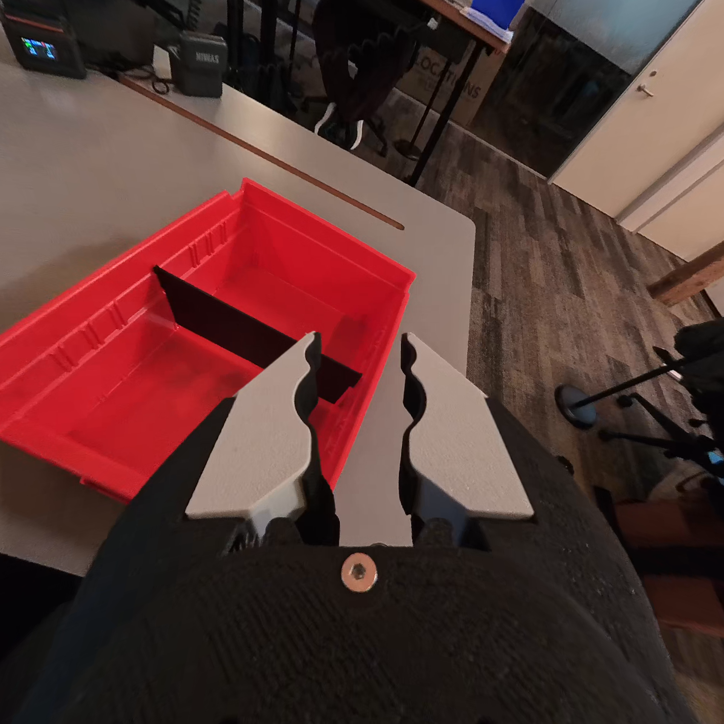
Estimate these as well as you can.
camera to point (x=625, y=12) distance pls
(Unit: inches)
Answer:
Around 95.2 in
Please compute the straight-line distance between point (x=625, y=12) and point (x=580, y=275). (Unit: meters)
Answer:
Around 2.112 m
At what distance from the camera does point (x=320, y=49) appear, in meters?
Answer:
Around 1.631 m
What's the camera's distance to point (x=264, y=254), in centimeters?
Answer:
Around 38.0 cm
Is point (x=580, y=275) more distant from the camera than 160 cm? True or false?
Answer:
True
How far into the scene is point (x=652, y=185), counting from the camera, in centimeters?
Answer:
Around 322.2 cm
